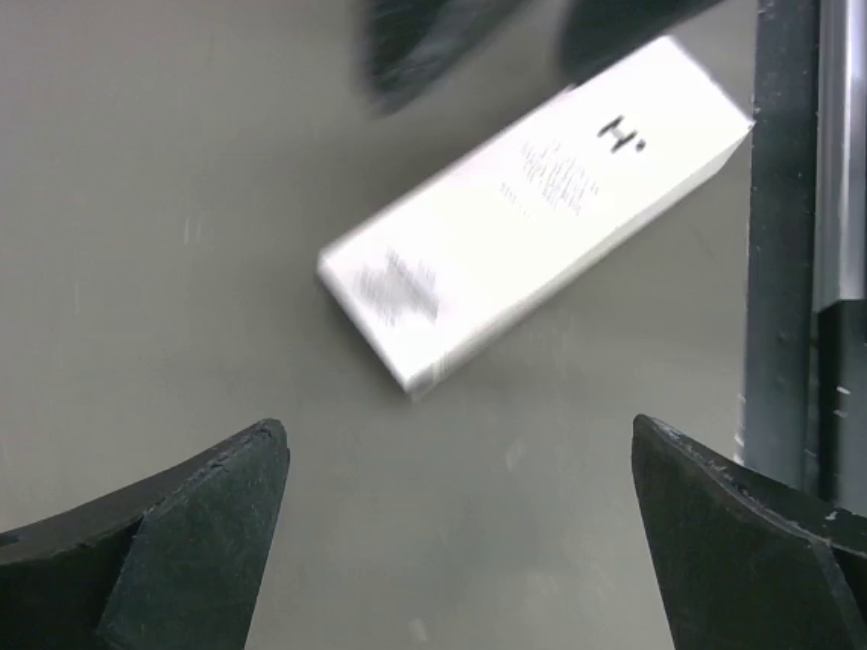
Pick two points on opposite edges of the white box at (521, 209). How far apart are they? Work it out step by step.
Actual size ≈ 16.4 cm
Opposite edges: (360, 330), (705, 72)
Size in pixels = sqrt((705 - 360)^2 + (330 - 72)^2) = 431 px
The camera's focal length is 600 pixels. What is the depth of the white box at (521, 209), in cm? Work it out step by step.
Depth = focal length * actual size / size in pixels = 600 * 16.4 / 431 = 22.8 cm
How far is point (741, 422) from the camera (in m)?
0.24
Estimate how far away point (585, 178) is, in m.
0.22
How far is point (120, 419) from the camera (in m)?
0.24
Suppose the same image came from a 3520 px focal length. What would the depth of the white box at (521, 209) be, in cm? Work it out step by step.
Depth = focal length * actual size / size in pixels = 3520 * 16.4 / 431 = 133.9 cm
